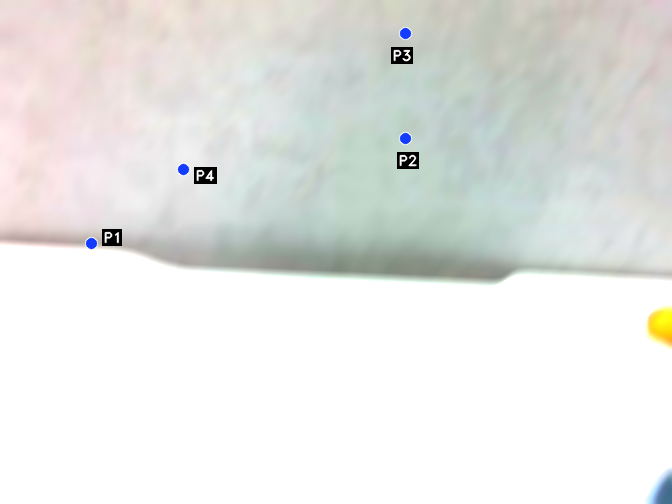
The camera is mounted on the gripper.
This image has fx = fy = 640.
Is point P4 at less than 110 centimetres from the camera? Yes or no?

yes

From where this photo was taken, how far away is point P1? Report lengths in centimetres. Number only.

47.4

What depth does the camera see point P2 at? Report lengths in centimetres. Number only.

51.8

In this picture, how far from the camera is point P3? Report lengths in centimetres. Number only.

46.0

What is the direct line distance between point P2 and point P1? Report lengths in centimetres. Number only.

25.6

